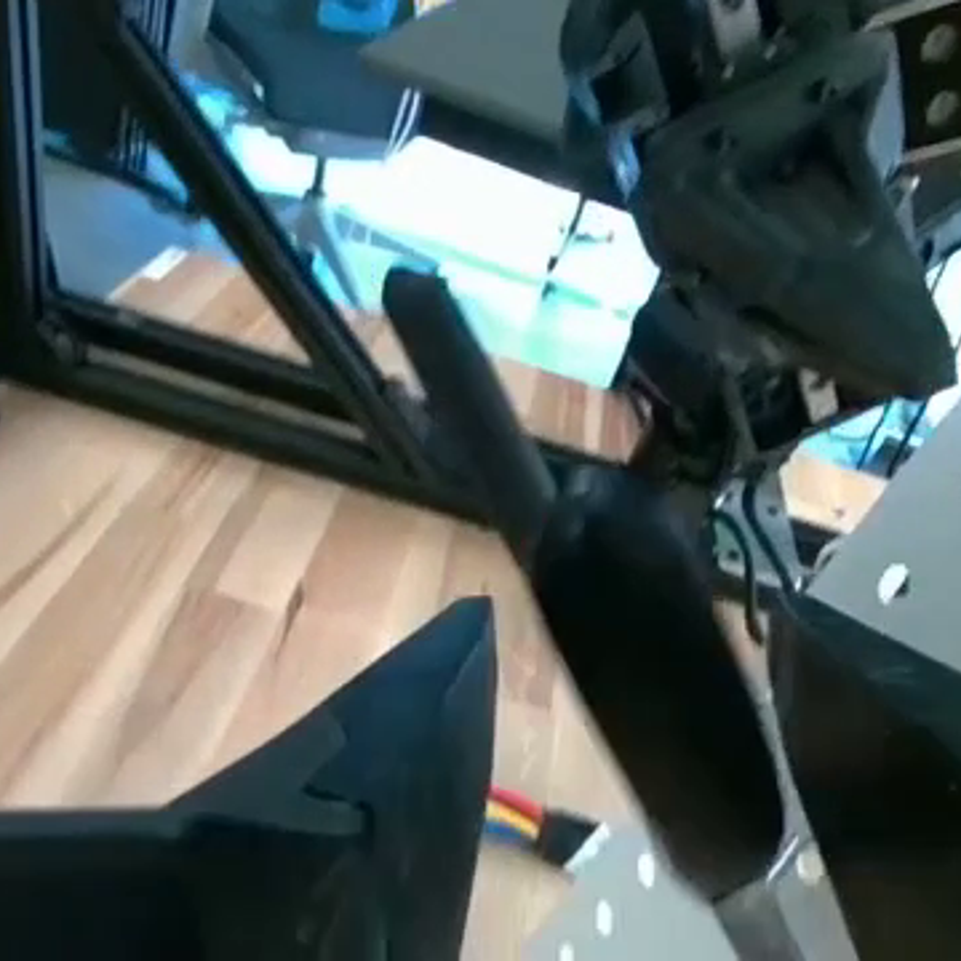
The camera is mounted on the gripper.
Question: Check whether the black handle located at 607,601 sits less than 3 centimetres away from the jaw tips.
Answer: yes

